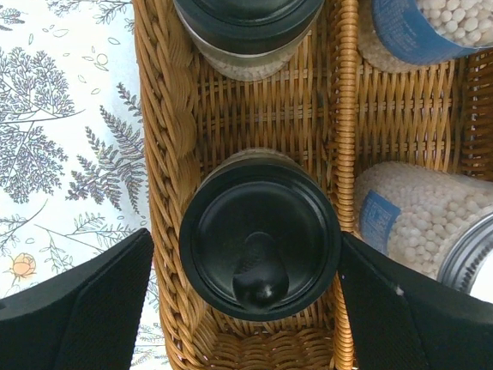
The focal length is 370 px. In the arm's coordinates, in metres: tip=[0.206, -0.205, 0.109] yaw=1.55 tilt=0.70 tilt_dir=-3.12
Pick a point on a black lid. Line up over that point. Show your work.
Black lid: at (260, 227)
Spot straight below the gripper: (245, 237)
Gap right in the picture ≈ 0.006 m
Gap up in the picture ≈ 0.010 m
Picture right, in the arm's axes = (cos(yaw), sin(yaw)) = (cos(1.55), sin(1.55)) = (0.021, 1.000)
Picture up, in the arm's axes = (-sin(yaw), cos(yaw)) = (-1.000, 0.021)
Move = gap right × picture right + gap up × picture up = 0.006 × (0.021, 1.000) + 0.010 × (-1.000, 0.021) = (-0.010, 0.006) m
Target = tip + move = (0.206, -0.205) + (-0.010, 0.006) = (0.196, -0.199) m
Distance to move = √((-0.010)² + 0.006²) = 0.012 m
Already lined up (within 0.02 m)? 0.012 < 0.02, so yes
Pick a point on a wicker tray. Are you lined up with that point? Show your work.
Wicker tray: at (348, 116)
Spot straight below the gripper: (245, 237)
Gap right in the picture ≈ 0.049 m
Gap up in the picture ≈ 0.049 m
Picture right, in the arm's axes = (cos(yaw), sin(yaw)) = (cos(1.55), sin(1.55)) = (0.021, 1.000)
Picture up, in the arm's axes = (-sin(yaw), cos(yaw)) = (-1.000, 0.021)
Move = gap right × picture right + gap up × picture up = 0.049 × (0.021, 1.000) + 0.049 × (-1.000, 0.021) = (-0.048, 0.050) m
Target = tip + move = (0.206, -0.205) + (-0.048, 0.050) = (0.158, -0.155) m
Distance to move = √((-0.048)² + 0.050²) = 0.069 m
Lined up (within 0.02 m)? 0.069 ≥ 0.02, so no
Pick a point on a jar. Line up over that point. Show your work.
Jar: at (436, 20)
Spot straight below the gripper: (245, 237)
Gap right in the picture ≈ 0.070 m
Gap up in the picture ≈ 0.083 m
Picture right, in the arm's axes = (cos(yaw), sin(yaw)) = (cos(1.55), sin(1.55)) = (0.021, 1.000)
Picture up, in the arm's axes = (-sin(yaw), cos(yaw)) = (-1.000, 0.021)
Move = gap right × picture right + gap up × picture up = 0.070 × (0.021, 1.000) + 0.083 × (-1.000, 0.021) = (-0.082, 0.072) m
Target = tip + move = (0.206, -0.205) + (-0.082, 0.072) = (0.124, -0.133) m
Distance to move = √((-0.082)² + 0.072²) = 0.109 m
Already lined up (within 0.02 m)? 0.109 ≥ 0.02, so no
